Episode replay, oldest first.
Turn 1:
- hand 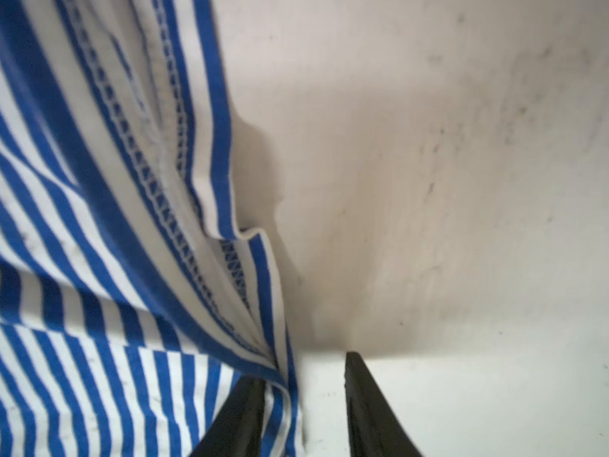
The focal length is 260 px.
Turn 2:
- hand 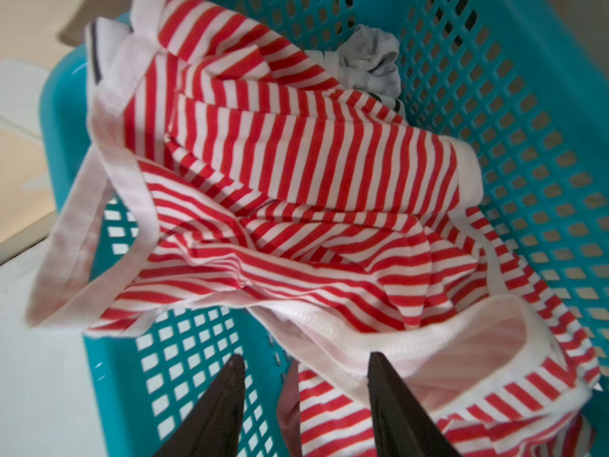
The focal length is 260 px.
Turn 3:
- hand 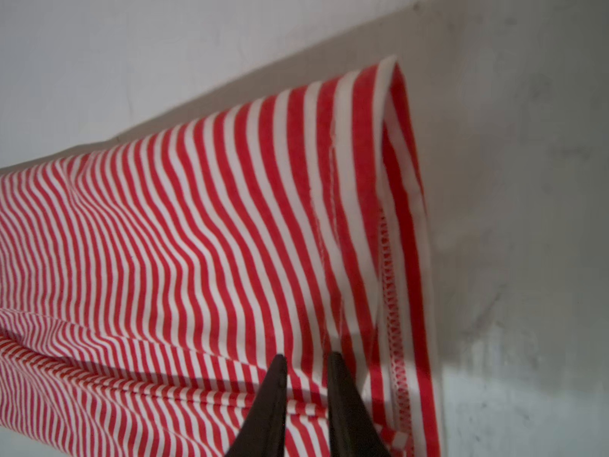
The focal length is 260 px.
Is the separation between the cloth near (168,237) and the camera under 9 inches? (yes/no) yes
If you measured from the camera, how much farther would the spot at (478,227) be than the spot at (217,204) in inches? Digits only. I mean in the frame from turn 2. 1.1
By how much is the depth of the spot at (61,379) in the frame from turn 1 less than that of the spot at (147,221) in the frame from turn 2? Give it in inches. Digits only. 1.6
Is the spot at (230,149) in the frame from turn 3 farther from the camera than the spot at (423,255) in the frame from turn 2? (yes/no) no
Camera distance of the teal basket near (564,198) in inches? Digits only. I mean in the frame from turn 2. 4.9
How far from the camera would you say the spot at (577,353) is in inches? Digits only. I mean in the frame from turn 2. 5.4
